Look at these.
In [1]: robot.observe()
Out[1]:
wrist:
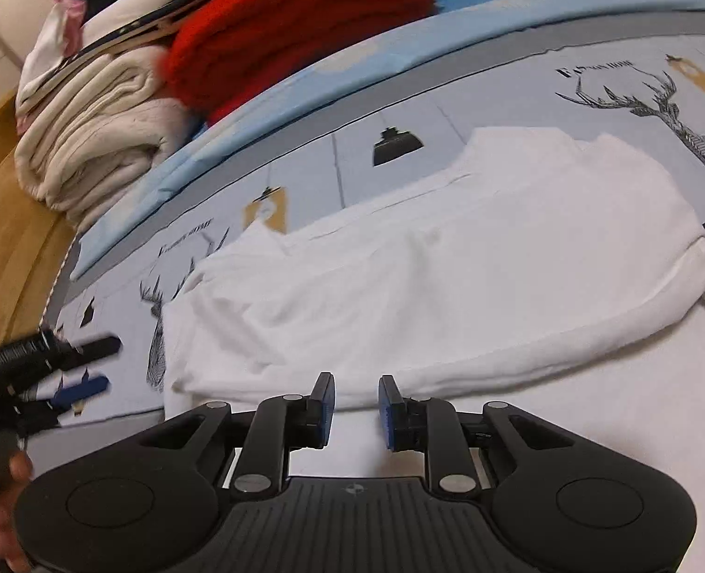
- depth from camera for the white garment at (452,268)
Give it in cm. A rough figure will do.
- About 25 centimetres
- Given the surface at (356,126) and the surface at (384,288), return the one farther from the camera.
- The surface at (356,126)
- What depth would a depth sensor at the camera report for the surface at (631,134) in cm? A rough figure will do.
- About 23 centimetres
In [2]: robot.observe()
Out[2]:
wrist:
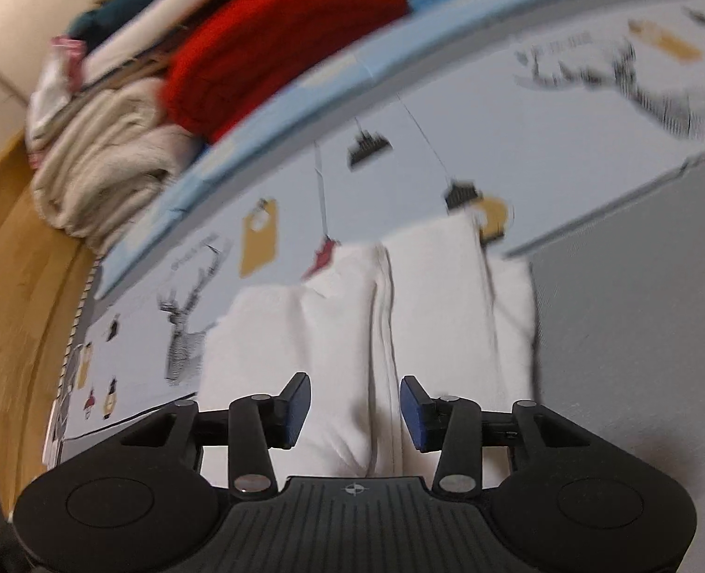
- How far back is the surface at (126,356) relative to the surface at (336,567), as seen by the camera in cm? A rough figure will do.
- About 47 centimetres
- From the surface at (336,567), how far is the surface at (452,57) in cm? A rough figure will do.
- About 55 centimetres
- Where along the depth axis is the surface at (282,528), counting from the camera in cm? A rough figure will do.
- About 4 centimetres
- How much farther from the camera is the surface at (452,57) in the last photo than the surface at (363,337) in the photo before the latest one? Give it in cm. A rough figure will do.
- 16 centimetres
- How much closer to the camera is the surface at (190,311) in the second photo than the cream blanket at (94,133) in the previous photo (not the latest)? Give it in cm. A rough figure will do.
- 16 centimetres
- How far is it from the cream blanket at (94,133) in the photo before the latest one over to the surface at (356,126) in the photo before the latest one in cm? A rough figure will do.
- About 66 centimetres
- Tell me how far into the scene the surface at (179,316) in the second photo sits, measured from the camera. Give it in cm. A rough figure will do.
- About 46 centimetres
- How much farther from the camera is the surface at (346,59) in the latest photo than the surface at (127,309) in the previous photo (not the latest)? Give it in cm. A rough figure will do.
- 11 centimetres
